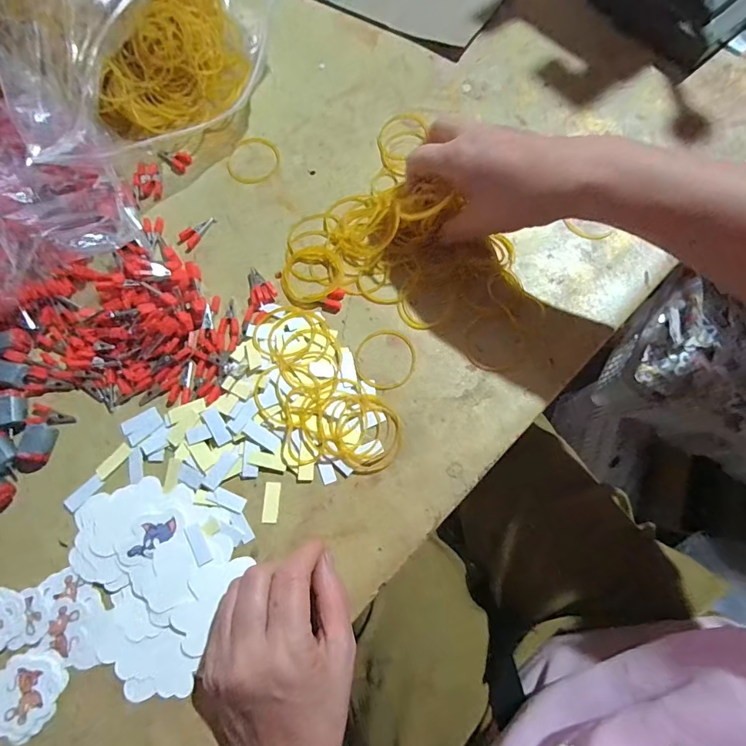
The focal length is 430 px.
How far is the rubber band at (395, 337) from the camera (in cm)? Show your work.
Edges: (385, 329), (385, 392)
Physical size: about 5.0 cm
Apparent size = 392 - 329 = 63 px
Distance = focal length * physical size / apparent size = 430 * 5.0 / 63 = 34.1 cm
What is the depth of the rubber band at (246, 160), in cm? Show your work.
Edges: (226, 163), (280, 162)
Physical size: about 4.9 cm
Apparent size = sqrt((280 - 226)^2 + (163 - 162)^2) = 54 px
Distance = focal length * physical size / apparent size = 430 * 4.9 / 54 = 39.0 cm
